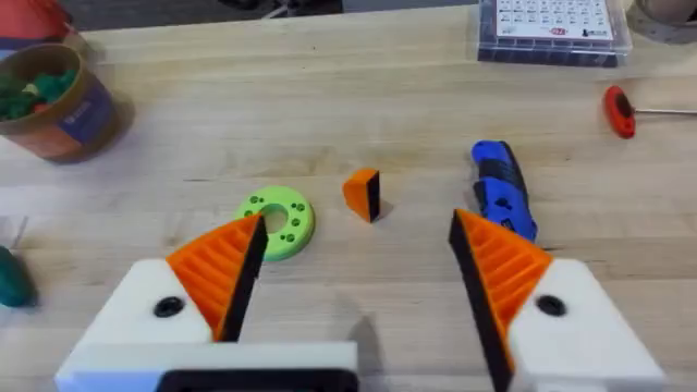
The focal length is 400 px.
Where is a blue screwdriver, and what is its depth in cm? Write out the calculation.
Location: (501, 198)
Opposite edges: (476, 199), (525, 185)
Size in pixels = sqrt((525 - 476)^2 + (199 - 185)^2) = 51 px
True size: about 5.2 cm
Depth = focal length * true size / size in pixels = 400 * 5.2 / 51 = 40.8 cm
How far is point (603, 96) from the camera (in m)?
0.521
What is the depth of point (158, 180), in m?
0.516
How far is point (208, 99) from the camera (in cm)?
58.3
